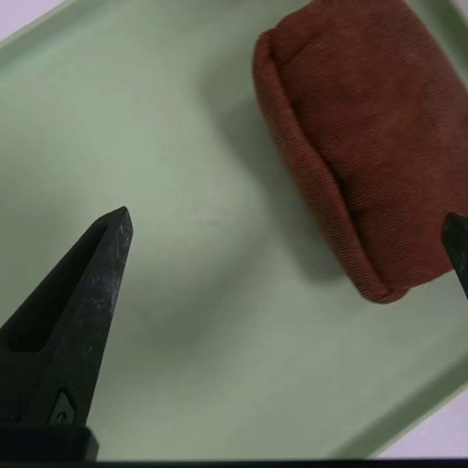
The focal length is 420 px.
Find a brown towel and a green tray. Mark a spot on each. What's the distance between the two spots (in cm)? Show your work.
Brown towel: pixel (372, 117), depth ≈ 15.8 cm
Green tray: pixel (95, 119), depth ≈ 21.1 cm
Gap across the image ≈ 12.6 cm
Depth gap = 21.1 - 15.8 = 5.3 cm
Straight-line distance = √(gap across the image² + depth gap²) = √(12.6² + 5.3²) = 13.7 cm
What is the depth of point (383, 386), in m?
0.217
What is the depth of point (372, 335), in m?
0.217
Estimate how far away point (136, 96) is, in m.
0.213
